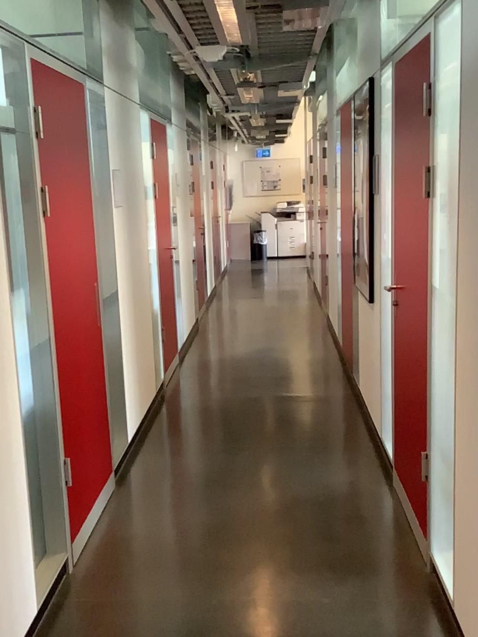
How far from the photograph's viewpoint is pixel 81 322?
13.2ft

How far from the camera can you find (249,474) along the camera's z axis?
468 centimetres

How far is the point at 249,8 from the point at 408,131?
2.84ft

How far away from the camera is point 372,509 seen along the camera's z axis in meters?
4.12

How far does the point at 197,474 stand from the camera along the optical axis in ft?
15.4

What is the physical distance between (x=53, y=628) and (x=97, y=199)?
7.26 ft

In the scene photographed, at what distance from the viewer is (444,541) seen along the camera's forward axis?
121 inches

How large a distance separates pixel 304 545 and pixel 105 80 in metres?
2.71

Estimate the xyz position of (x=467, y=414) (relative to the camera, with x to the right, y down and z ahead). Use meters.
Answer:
(0.69, 0.29, 2.57)

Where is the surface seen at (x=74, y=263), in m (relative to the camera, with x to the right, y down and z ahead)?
(-0.77, -0.26, 3.93)

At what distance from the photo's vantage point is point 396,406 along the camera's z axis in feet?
14.1

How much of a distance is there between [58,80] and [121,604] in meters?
2.25

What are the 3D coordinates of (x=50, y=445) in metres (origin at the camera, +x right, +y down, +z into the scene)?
(-0.76, 0.52, 3.37)

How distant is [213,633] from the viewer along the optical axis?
302 centimetres

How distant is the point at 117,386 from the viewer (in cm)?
474

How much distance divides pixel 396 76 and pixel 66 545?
2.50 m

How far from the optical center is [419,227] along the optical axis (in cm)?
379
